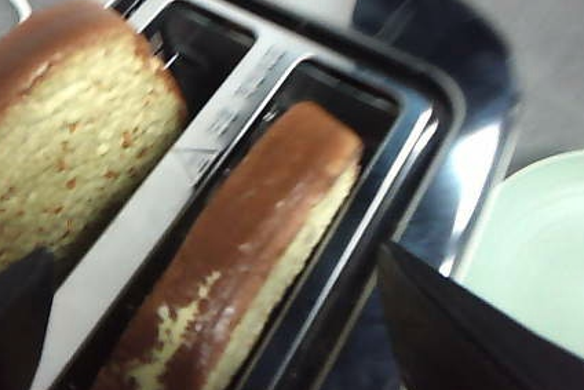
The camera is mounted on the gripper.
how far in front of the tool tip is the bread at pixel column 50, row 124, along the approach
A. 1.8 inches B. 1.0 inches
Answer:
A
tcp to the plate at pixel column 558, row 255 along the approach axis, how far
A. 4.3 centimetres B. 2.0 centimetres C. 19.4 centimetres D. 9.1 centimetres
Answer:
C
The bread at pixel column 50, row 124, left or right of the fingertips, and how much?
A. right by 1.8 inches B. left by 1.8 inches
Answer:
B
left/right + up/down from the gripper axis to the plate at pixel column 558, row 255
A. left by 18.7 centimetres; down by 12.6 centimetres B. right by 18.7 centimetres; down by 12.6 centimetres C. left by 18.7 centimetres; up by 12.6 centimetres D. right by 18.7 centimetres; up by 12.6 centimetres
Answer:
B
